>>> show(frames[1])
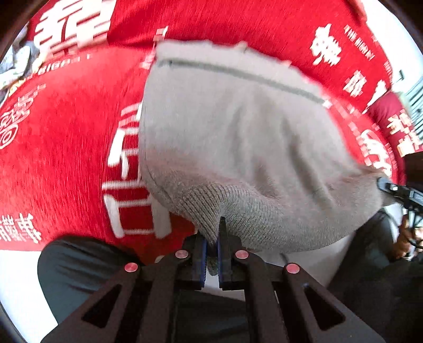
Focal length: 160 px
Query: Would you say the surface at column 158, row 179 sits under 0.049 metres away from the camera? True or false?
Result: False
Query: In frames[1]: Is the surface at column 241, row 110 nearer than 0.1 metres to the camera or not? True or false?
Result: False
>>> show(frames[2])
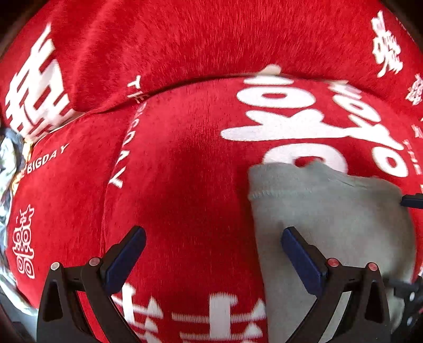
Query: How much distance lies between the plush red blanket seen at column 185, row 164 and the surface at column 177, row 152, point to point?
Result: About 0.022 metres, straight-line.
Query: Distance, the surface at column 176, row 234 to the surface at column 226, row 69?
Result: They're about 0.273 metres apart.
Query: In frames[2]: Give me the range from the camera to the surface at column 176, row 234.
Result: It's 0.160 metres away.
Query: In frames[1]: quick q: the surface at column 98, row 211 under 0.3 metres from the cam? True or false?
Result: True
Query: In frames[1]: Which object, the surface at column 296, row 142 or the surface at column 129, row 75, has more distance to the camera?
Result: The surface at column 129, row 75, it's more distant.
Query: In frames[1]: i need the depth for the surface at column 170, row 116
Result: Looks like 0.183 metres.
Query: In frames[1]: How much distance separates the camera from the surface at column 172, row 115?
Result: About 0.185 metres.
